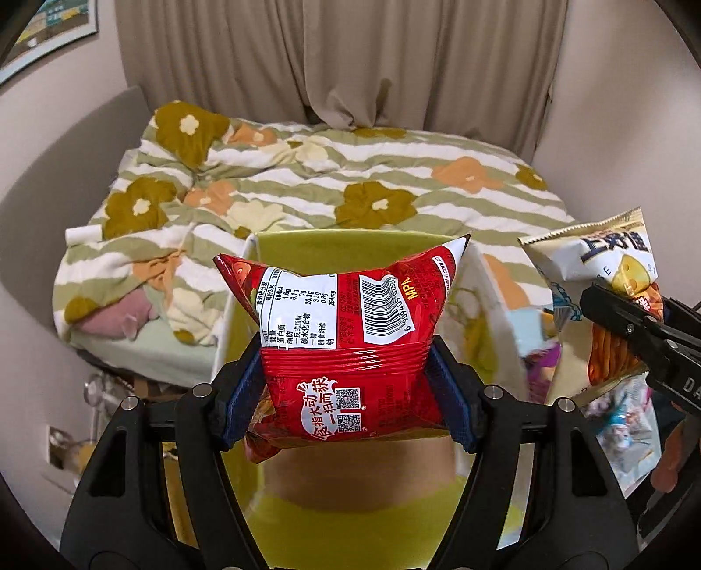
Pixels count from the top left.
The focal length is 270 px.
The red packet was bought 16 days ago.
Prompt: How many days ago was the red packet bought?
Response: The red packet was bought 16 days ago.

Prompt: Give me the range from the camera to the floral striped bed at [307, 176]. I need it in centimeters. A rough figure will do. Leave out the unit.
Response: 81

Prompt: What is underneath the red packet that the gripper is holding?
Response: An open container with a yellow-green inside is under the red packet.

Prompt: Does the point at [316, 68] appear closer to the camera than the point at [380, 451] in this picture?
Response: no

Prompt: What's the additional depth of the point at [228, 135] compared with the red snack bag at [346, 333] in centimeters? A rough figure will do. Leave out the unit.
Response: 70

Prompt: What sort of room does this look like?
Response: It looks like a bedroom.

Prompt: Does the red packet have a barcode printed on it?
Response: Yes, there is a barcode on the red packet.

